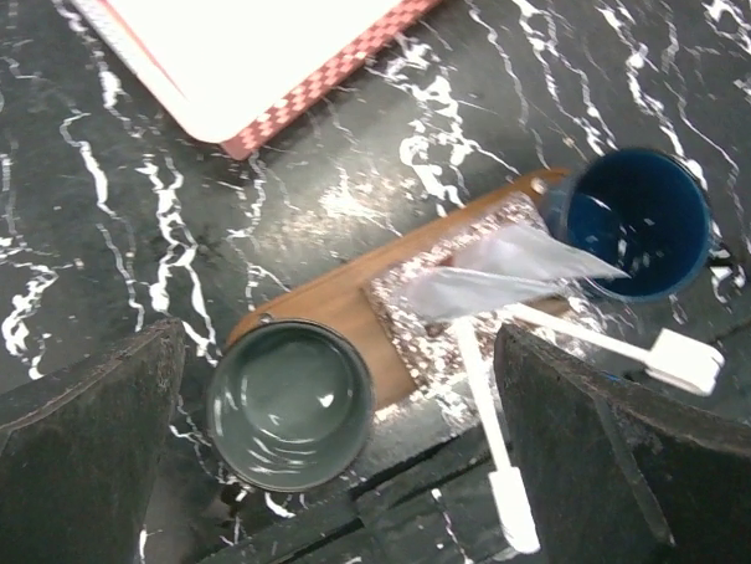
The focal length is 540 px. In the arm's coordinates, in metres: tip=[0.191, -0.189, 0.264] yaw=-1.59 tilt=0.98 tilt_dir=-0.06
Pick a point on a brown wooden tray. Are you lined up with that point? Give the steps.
Brown wooden tray: at (327, 302)
Spot straight below the gripper: (324, 330)
Offset right in the picture ≈ 0.004 m
Offset up in the picture ≈ 0.018 m
Picture right, in the arm's axes = (cos(yaw), sin(yaw)) = (cos(-1.59), sin(-1.59)) = (-0.019, -1.000)
Picture up, in the arm's axes = (-sin(yaw), cos(yaw)) = (1.000, -0.019)
Move = offset right × picture right + offset up × picture up = 0.004 × (-0.019, -1.000) + 0.018 × (1.000, -0.019) = (0.018, -0.004) m
Goal = tip + move = (0.191, -0.189) + (0.018, -0.004) = (0.209, -0.193) m
Length of the move = √(0.018² + (-0.004)²) = 0.018 m
Lined up (within 0.02 m)? 0.018 < 0.02, so yes
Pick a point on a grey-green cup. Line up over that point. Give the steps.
Grey-green cup: at (291, 386)
Spot straight below the gripper: (324, 330)
Offset right in the picture ≈ -0.020 m
Offset up in the picture ≈ -0.038 m
Picture right, in the arm's axes = (cos(yaw), sin(yaw)) = (cos(-1.59), sin(-1.59)) = (-0.019, -1.000)
Picture up, in the arm's axes = (-sin(yaw), cos(yaw)) = (1.000, -0.019)
Move = offset right × picture right + offset up × picture up = -0.020 × (-0.019, -1.000) + (-0.038) × (1.000, -0.019) = (-0.038, 0.021) m
Goal = tip + move = (0.191, -0.189) + (-0.038, 0.021) = (0.153, -0.168) m
Length of the move = √((-0.038)² + 0.021²) = 0.043 m
Lined up before moving (within 0.02 m)? 0.043 ≥ 0.02, so no
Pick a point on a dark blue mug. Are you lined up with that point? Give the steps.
Dark blue mug: at (627, 209)
Spot straight below the gripper: (324, 330)
Offset right in the picture ≈ 0.206 m
Offset up in the picture ≈ 0.081 m
Picture right, in the arm's axes = (cos(yaw), sin(yaw)) = (cos(-1.59), sin(-1.59)) = (-0.019, -1.000)
Picture up, in the arm's axes = (-sin(yaw), cos(yaw)) = (1.000, -0.019)
Move = offset right × picture right + offset up × picture up = 0.206 × (-0.019, -1.000) + 0.081 × (1.000, -0.019) = (0.077, -0.208) m
Goal = tip + move = (0.191, -0.189) + (0.077, -0.208) = (0.268, -0.397) m
Length of the move = √(0.077² + (-0.208)²) = 0.222 m
Lined up (within 0.02 m)? 0.222 ≥ 0.02, so no
